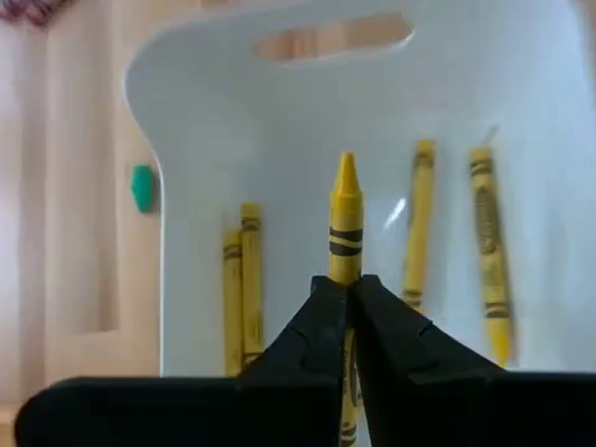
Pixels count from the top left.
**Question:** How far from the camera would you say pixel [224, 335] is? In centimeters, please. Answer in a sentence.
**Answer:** The distance between the lens and pixel [224, 335] is 18.2 cm.

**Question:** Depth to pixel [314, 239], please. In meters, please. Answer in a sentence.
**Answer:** In this image, the depth of pixel [314, 239] is roughly 0.186 m.

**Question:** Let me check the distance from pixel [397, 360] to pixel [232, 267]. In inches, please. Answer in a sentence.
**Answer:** Measured point to point, pixel [397, 360] and pixel [232, 267] are 5.1 in apart.

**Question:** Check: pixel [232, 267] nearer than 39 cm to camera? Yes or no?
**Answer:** Yes.

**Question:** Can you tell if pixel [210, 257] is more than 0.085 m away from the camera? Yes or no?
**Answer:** Yes.

